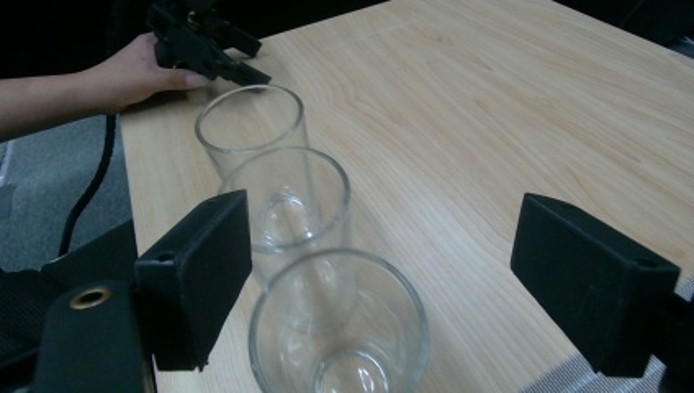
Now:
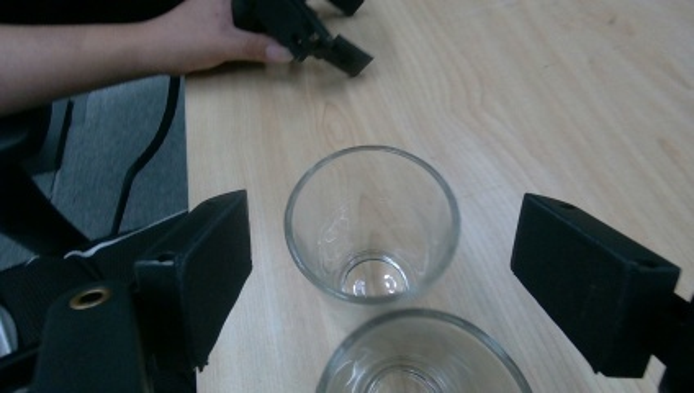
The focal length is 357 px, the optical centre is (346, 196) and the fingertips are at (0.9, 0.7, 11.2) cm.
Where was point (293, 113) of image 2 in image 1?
[215, 123]
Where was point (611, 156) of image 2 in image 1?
[446, 114]
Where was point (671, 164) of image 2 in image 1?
[485, 113]
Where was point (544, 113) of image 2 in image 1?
[400, 97]
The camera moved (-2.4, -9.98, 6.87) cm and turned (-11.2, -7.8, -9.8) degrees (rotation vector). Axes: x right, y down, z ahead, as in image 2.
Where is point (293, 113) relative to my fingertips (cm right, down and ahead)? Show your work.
In image 1: (215, 123)
Lens distortion: small
With the camera's turn undone = (215, 123) rotated by (11.2, 7.8, 9.8) degrees = (282, 33)
Disparity in y = 33 - 113 = -80 px
Pixels from centre = 33 - 196 = -163 px
Depth = (focal length * move down - pixels from centre * move ahead) / disparity = (357 * (-9.98) - (-163) * 6.87) / (-80) = (-3562.86 - (-1119.81)) / (-80) = -2443.05 / (-80) = 30.5 cm
Right of the camera = (x - centre x) * depth / focal length = (293 - 346) * 30.5 / 357 = -4.5 cm
Down from the camera = (y - centre y) * depth / focal length = (113 - 196) * 30.5 / 357 = -7.1 cm
Offset = (right, down, depth) - fingertips = (-4.5, -7.1, 30.5) - (0.9, 0.7, 11.2) = (-5.4, -7.8, 19.3) cm
Between the fingers? no
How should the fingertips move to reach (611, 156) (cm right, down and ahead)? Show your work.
In image 1: (446, 114)
Lens distortion: small
With the camera's turn undone = (446, 114) rotated by (11.2, 7.8, 9.8) degrees = (530, 55)
Disparity in y = 55 - 156 = -101 px
Pixels from centre = 55 - 196 = -141 px
Depth = (focal length * move down - pixels from centre * move ahead) / disparity = (357 * (-9.98) - (-141) * 6.87) / (-101) = (-3562.86 - (-968.67)) / (-101) = -2594.19 / (-101) = 25.7 cm
Right of the camera ~ 19.3 cm
Down from the camera ~ -2.9 cm
Offset = (right, down, depth) - fingertips = (19.3, -2.9, 25.7) - (0.9, 0.7, 11.2) = (18.4, -3.6, 14.5) cm
Between the fingers? no
